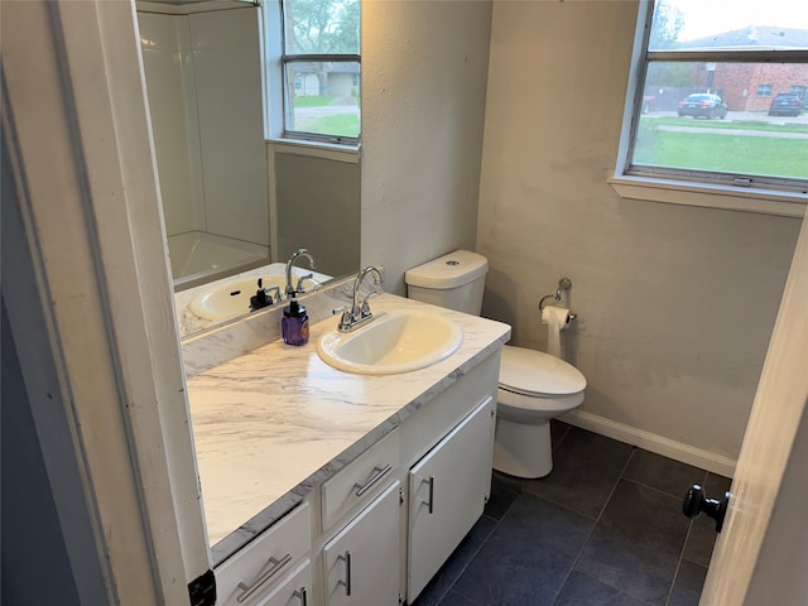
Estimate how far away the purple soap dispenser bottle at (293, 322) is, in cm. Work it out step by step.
Opposite edges: (294, 298), (294, 346)
Physical span: about 14.0 cm
Span in the image = 346 - 298 = 48 px
Focal length: about 590 px
Depth = focal length * physical span / span in the image = 590 * 14.0 / 48 = 172.1 cm
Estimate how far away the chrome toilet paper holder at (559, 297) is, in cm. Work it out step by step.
Opposite edges: (566, 277), (566, 323)
Physical span: about 20.2 cm
Span in the image = 323 - 277 = 46 px
Depth = focal length * physical span / span in the image = 590 * 20.2 / 46 = 259.1 cm
